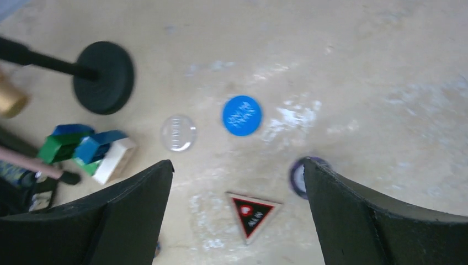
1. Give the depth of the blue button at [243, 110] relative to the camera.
Roughly 29.4 cm from the viewpoint.
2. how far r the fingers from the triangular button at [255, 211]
My estimate: 15.9 cm.
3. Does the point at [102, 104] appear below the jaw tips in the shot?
No.
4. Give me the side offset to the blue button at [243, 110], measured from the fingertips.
Around 0.8 cm to the right.
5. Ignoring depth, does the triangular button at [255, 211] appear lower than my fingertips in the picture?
Yes.
